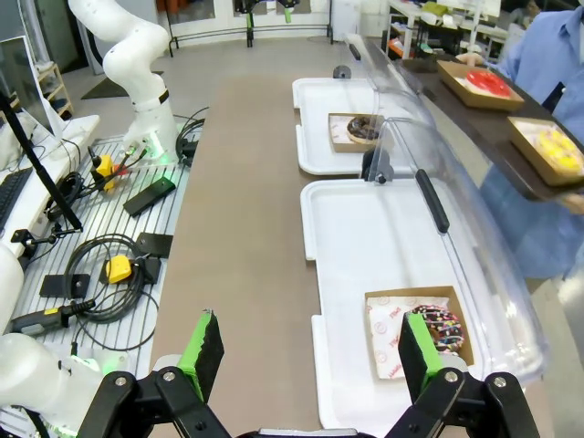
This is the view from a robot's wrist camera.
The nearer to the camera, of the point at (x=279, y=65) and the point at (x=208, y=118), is the point at (x=208, y=118).
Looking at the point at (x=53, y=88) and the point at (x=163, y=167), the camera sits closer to the point at (x=163, y=167).
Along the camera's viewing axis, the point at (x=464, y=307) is 17 inches out.
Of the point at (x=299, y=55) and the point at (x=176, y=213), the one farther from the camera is the point at (x=299, y=55).
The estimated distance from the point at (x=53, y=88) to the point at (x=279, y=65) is 94 inches.
